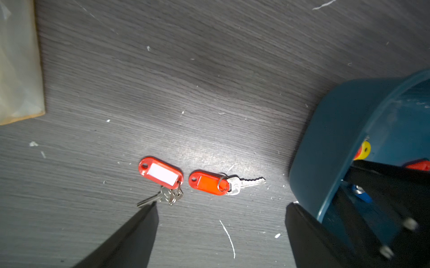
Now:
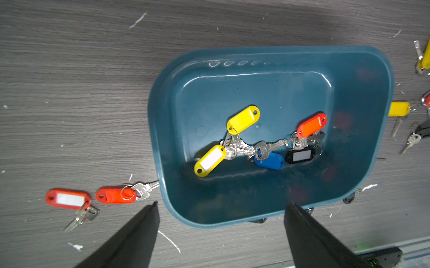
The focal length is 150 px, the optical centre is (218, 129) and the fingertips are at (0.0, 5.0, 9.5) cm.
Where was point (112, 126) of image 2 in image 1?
[241, 108]
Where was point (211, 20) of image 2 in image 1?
[386, 31]
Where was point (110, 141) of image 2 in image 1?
[232, 123]
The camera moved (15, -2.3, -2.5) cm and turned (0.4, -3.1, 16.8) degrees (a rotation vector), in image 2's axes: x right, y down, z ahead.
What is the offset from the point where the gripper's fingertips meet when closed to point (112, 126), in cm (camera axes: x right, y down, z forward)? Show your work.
Same point in image 1: (241, 108)
Lens distortion: small
Without the rotation = (241, 108) rotated by (-0.4, 3.1, -16.8) degrees = (242, 102)
Shift in x = 242 - 112 = 130 px
Pixels from centre = 242 - 218 = 24 px
Depth = (focal length * move right - pixels from centre * move ahead) / shift = (150 * 15 - 24 * (-2.5)) / 130 = (2250 - (-60)) / 130 = 2310 / 130 = 17.8 cm
Right of the camera = (x - centre x) * depth / focal length = (112 - 218) * 17.8 / 150 = -12.6 cm
Down from the camera = (y - centre y) * depth / focal length = (126 - 129) * 17.8 / 150 = -0.4 cm
Offset = (right, down, depth) - fingertips = (-12.6, -0.4, 17.8) - (0.0, 5.0, 9.5) = (-12.6, -5.4, 8.3) cm
Between the fingers? no
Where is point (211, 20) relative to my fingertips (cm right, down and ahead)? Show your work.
Same point in image 1: (386, 31)
Lens distortion: small
Without the rotation = (386, 31) rotated by (-0.4, 3.1, -16.8) degrees = (366, -21)
Shift in x = 366 - 211 = 155 px
Pixels from centre = 366 - 218 = 148 px
Depth = (focal length * move right - pixels from centre * move ahead) / shift = (150 * 15 - 148 * (-2.5)) / 155 = (2250 - (-370)) / 155 = 2620 / 155 = 16.9 cm
Right of the camera ≈ -0.8 cm
Down from the camera ≈ -11.6 cm
Offset = (right, down, depth) - fingertips = (-0.8, -11.6, 16.9) - (0.0, 5.0, 9.5) = (-0.8, -16.6, 7.4) cm
Between the fingers? no
